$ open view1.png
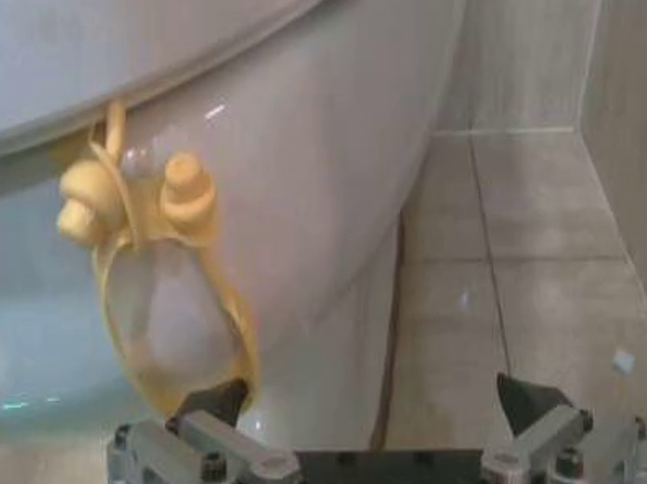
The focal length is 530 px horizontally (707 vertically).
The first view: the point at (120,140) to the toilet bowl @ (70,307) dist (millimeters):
48
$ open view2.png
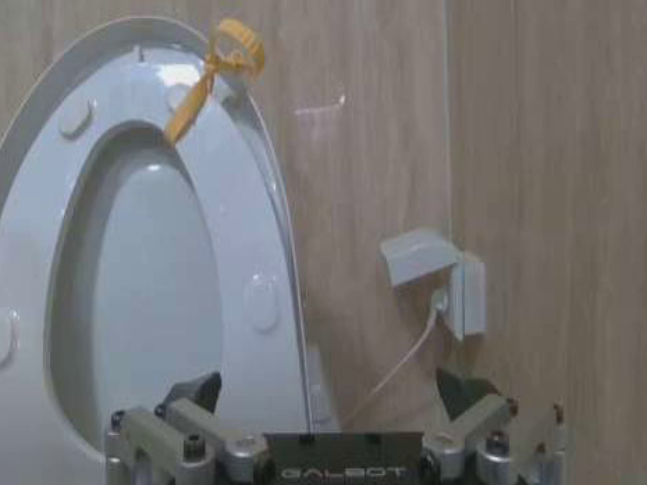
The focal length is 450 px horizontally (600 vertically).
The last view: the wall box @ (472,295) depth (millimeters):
665
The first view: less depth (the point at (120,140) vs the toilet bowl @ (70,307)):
point at (120,140)
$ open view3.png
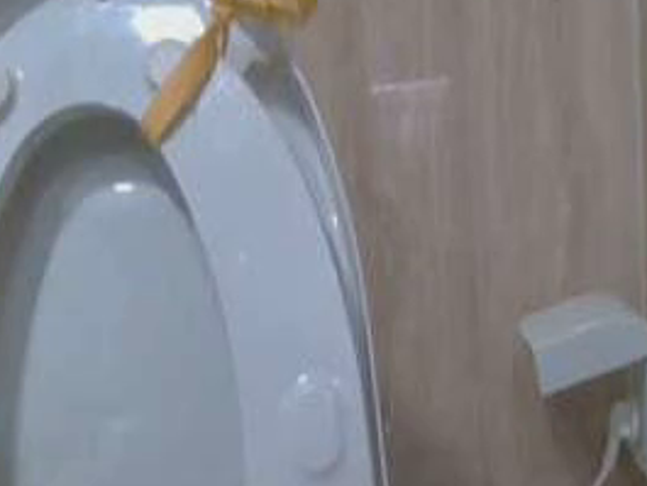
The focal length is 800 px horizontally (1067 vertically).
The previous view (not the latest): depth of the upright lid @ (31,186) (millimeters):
527
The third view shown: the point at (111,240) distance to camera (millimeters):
582
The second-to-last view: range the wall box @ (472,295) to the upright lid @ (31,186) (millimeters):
592
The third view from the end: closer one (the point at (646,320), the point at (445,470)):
point at (445,470)
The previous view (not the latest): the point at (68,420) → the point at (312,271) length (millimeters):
432
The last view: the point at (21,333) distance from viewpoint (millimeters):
577
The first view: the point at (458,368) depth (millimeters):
556
